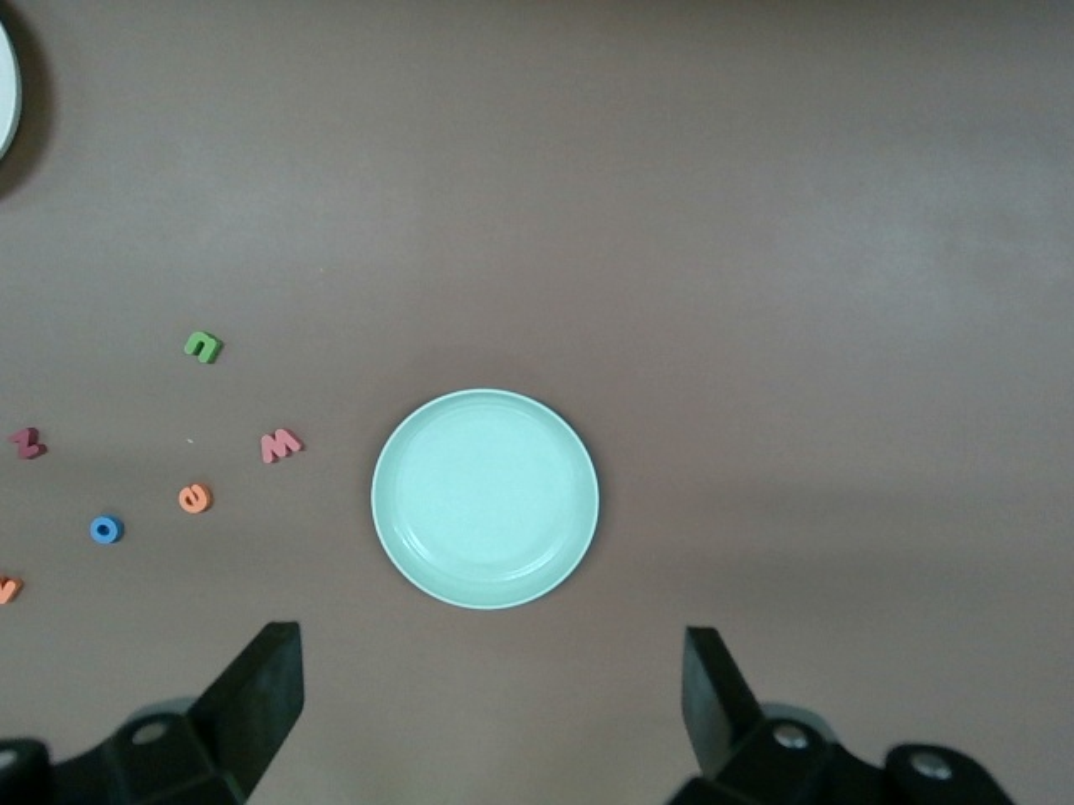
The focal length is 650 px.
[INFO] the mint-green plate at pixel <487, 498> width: 198 mm
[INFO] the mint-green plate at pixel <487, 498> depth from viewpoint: 585 mm
